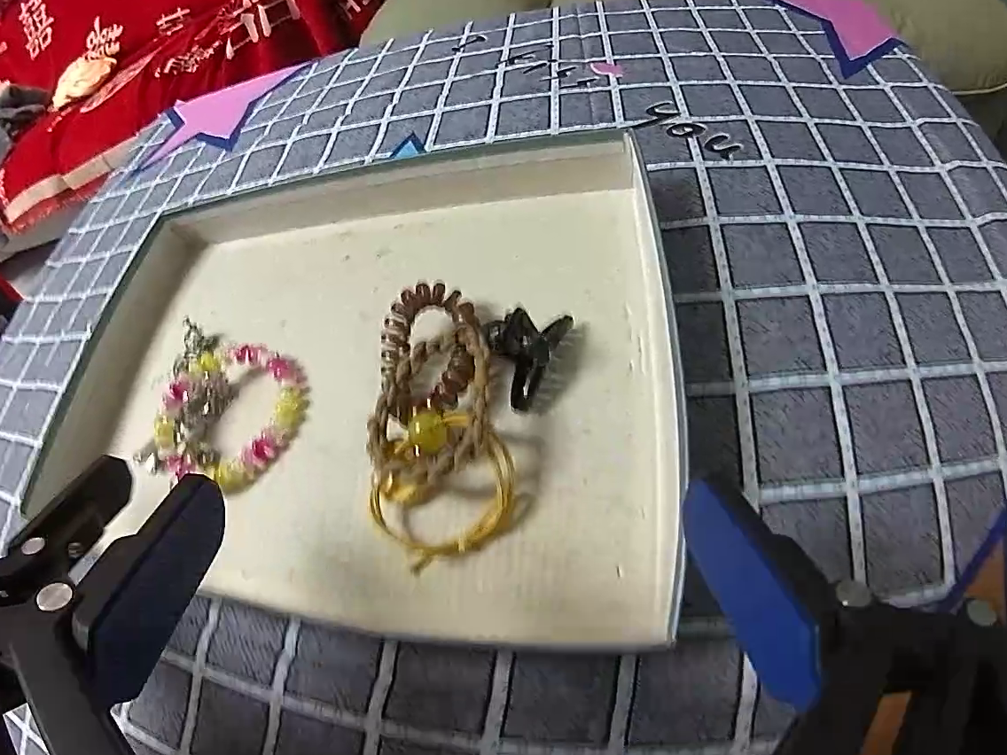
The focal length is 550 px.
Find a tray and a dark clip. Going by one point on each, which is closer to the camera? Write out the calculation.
Tray: at (547, 225), depth ≈ 25.5 cm
Dark clip: at (512, 337), depth ≈ 19.7 cm
Depths: 19.7 < 25.5
Answer: dark clip
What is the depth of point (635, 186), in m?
0.24
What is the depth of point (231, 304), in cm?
28.8
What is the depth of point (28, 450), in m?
0.28
